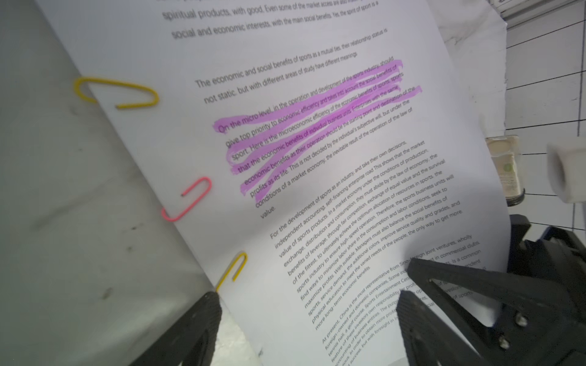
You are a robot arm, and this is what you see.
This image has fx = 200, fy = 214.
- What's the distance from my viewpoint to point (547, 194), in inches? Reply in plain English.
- In camera coordinates, point (547, 194) has a depth of 16.4 in.
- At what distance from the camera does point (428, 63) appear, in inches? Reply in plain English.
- From where the picture was taken, point (428, 63) is about 6.6 in away.
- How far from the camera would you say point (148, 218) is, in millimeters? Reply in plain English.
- From where the picture was taken, point (148, 218) is about 81 mm away.
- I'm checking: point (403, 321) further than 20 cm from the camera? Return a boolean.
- False
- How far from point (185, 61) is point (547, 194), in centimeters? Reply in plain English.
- The actual distance between point (547, 194) and point (185, 61) is close to 64.2 cm.
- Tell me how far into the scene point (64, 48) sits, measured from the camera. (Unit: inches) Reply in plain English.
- The camera is separated from point (64, 48) by 2.6 in.
